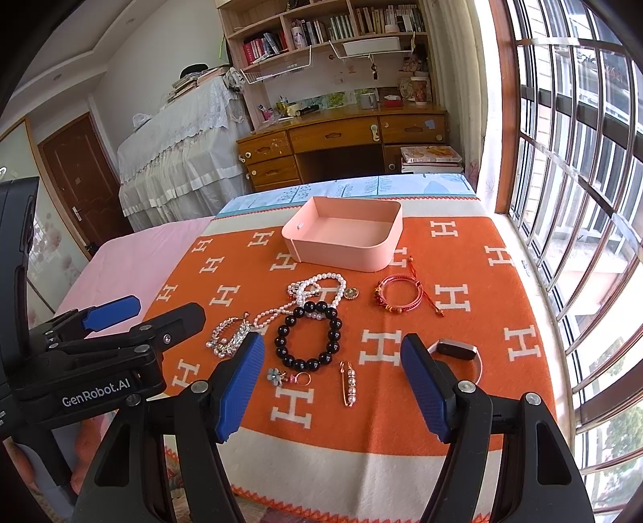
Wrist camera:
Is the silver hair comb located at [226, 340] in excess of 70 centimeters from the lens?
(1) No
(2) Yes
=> 1
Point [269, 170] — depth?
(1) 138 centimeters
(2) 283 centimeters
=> 1
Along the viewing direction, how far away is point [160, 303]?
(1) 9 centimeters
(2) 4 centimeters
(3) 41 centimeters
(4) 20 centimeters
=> 3
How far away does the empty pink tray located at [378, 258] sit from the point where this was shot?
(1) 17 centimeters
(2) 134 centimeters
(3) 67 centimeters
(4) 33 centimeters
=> 4
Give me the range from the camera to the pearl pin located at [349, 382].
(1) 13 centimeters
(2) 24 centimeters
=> 2
